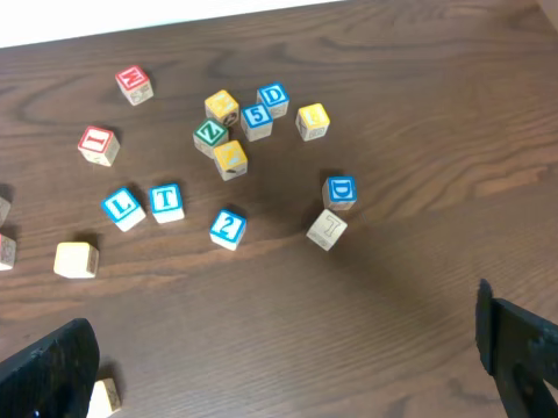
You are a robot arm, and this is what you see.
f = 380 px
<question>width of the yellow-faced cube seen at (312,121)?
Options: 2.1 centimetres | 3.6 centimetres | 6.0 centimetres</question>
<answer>3.6 centimetres</answer>
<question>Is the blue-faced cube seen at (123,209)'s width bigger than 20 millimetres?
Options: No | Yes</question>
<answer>Yes</answer>
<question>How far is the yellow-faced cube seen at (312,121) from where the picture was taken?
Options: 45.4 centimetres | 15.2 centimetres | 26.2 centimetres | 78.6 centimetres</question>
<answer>45.4 centimetres</answer>
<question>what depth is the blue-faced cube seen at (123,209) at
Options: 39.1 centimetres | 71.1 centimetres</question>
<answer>39.1 centimetres</answer>
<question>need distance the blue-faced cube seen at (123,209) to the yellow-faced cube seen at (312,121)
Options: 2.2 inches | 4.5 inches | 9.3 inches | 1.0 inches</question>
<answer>9.3 inches</answer>
